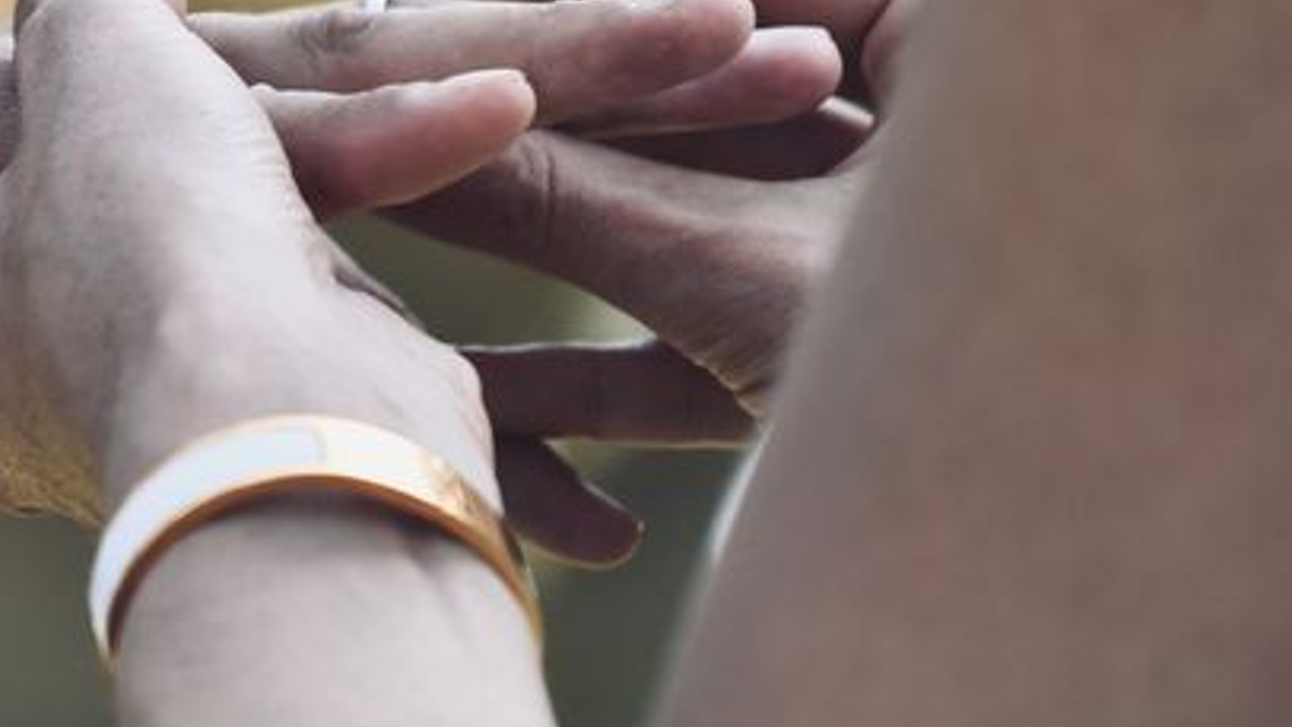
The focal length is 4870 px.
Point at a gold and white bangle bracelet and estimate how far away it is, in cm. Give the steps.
Position in the image: (293, 471)
Endpoints: (109, 522), (493, 503)
Span in pixels = sqrt((493 - 109)**2 + (522 - 503)**2) = 384 px
Physical span ~ 5.2 cm
Distance = focal length * physical span / span in pixels = 4870 * 5.2 / 384 = 65.9 cm
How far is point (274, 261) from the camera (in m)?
0.725
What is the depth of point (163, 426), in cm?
67.6
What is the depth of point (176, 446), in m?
0.670
